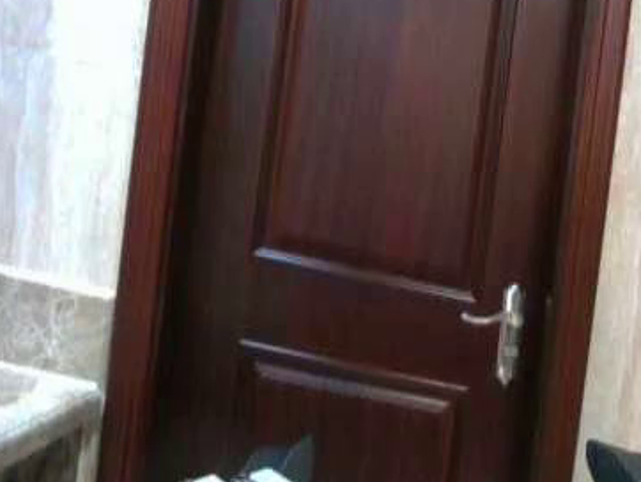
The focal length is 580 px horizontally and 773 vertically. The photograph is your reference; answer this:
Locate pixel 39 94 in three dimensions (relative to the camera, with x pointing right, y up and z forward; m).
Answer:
(-0.476, 0.189, 1.097)

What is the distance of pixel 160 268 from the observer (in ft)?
3.444

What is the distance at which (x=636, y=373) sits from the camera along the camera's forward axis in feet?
3.118

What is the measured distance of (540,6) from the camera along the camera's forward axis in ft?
3.568

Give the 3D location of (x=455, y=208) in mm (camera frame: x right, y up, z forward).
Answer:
(269, 49, 1096)

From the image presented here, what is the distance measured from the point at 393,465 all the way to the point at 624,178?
1.959 feet

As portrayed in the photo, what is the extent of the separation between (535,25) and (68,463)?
103.4 cm

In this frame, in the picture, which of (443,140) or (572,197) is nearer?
(572,197)

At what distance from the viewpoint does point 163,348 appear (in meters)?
1.085

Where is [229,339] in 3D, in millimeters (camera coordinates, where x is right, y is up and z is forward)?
(-167, -142, 1139)

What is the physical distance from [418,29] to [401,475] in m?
0.658

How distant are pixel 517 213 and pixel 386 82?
0.323 meters

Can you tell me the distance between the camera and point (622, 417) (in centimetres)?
95.1

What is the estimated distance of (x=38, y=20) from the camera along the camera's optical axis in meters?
1.102

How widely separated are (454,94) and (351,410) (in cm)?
50.5

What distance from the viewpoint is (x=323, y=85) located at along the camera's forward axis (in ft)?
3.722

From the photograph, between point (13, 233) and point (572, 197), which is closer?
point (572, 197)

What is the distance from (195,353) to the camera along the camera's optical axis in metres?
1.145

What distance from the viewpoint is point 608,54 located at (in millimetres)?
956

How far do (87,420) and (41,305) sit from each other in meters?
0.170

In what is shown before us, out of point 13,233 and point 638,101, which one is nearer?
point 638,101
